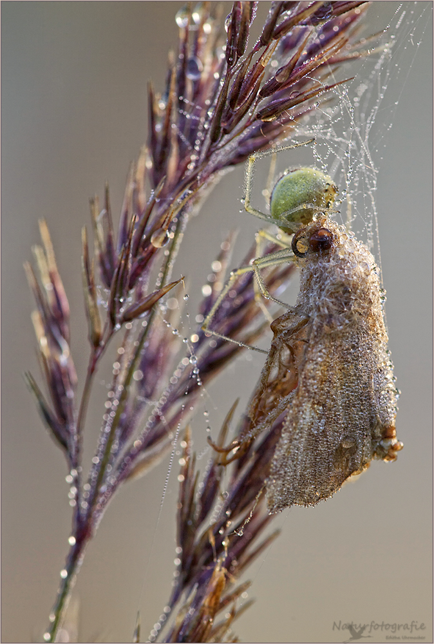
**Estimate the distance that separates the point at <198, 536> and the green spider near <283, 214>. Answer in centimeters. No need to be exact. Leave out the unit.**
2

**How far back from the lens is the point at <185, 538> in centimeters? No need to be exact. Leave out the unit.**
4

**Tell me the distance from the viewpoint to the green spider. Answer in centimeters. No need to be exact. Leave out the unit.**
4

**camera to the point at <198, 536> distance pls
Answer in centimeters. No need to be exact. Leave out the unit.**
4

